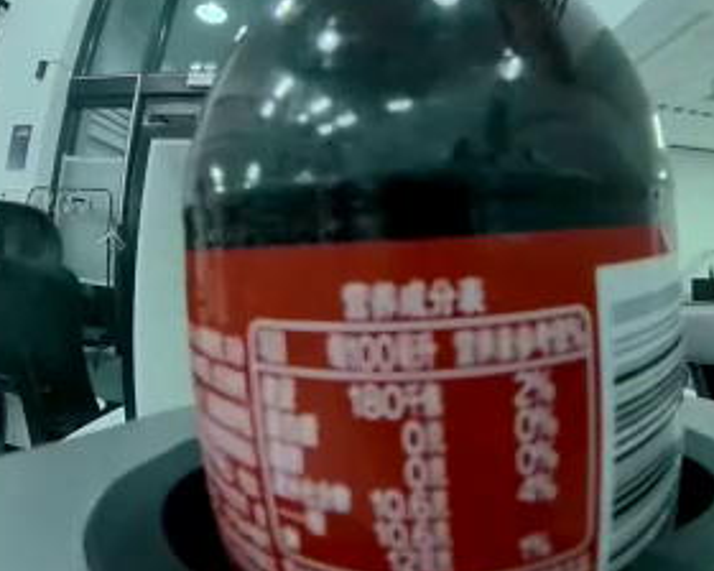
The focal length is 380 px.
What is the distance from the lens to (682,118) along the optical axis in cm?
310.6

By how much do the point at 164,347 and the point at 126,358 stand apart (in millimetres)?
61

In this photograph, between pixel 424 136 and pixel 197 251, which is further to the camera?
pixel 197 251

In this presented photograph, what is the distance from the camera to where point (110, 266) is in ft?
11.323

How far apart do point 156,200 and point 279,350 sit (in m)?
0.577

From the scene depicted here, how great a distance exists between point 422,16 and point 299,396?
5.4cm

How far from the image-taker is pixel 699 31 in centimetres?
153.4

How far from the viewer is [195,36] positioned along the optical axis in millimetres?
3294

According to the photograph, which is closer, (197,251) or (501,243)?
(501,243)

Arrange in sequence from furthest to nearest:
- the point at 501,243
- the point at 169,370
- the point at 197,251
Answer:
the point at 169,370 > the point at 197,251 > the point at 501,243

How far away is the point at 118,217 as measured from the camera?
3.354 m

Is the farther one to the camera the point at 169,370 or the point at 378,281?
the point at 169,370

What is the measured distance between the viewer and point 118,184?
344.3 cm

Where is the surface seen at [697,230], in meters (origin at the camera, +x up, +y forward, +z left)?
(0.497, 3.467, -4.051)

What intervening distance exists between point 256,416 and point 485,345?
0.033m

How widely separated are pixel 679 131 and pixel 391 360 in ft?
16.561

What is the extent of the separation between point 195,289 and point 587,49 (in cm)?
7.6

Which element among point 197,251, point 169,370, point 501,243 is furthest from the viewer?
point 169,370

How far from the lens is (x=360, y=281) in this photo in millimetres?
45

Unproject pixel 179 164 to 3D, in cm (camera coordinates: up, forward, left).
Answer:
(17.4, 56.8, 27.7)

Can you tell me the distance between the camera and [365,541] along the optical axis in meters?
0.049

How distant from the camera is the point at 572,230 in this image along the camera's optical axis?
0.042 meters

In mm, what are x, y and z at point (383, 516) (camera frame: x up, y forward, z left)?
(-29, 47, -2)
